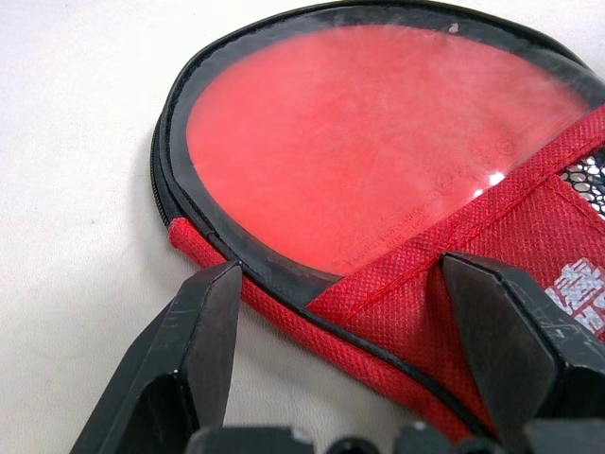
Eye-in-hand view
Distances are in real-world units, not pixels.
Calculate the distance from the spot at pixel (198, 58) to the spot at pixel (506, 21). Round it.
about 6 inches
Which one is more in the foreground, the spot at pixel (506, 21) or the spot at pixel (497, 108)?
the spot at pixel (497, 108)
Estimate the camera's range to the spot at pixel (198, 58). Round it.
about 7 inches
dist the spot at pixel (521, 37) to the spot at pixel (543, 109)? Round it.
about 2 inches
